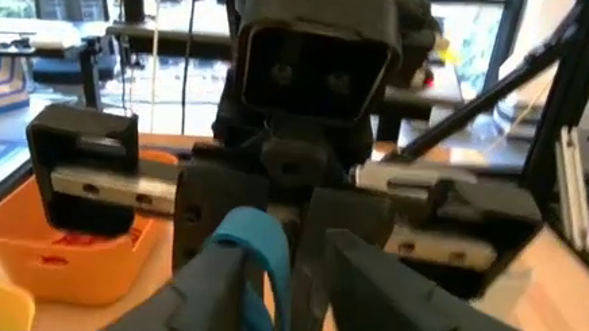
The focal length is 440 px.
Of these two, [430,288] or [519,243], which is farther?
[519,243]

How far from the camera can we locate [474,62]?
3.44 meters

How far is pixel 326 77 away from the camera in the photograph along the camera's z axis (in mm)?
148

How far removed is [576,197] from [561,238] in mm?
54

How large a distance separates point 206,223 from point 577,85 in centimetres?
58.6

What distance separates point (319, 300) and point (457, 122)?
1.704ft

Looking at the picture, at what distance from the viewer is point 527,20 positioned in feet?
10.11

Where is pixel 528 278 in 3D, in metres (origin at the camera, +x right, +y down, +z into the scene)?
(0.187, 0.092, 0.370)

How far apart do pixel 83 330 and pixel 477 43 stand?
3.53 metres

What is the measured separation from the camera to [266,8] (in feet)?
0.43

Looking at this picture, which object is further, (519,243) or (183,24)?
(183,24)

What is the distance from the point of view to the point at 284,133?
0.16 metres

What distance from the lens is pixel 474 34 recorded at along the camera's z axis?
3364 mm

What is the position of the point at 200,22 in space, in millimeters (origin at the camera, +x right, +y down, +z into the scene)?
(-218, -330, 995)

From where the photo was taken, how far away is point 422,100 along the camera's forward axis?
2.810 feet

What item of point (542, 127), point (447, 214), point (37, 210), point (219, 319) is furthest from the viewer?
point (542, 127)

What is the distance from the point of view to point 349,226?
144mm

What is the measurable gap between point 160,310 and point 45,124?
0.11 m

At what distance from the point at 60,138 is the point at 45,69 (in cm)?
298.2

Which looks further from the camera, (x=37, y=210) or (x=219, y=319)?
(x=37, y=210)

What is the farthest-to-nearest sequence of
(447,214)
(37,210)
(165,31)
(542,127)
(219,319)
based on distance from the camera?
1. (165,31)
2. (542,127)
3. (37,210)
4. (447,214)
5. (219,319)

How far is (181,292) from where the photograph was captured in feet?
0.22

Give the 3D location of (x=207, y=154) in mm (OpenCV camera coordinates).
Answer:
(-31, -4, 153)
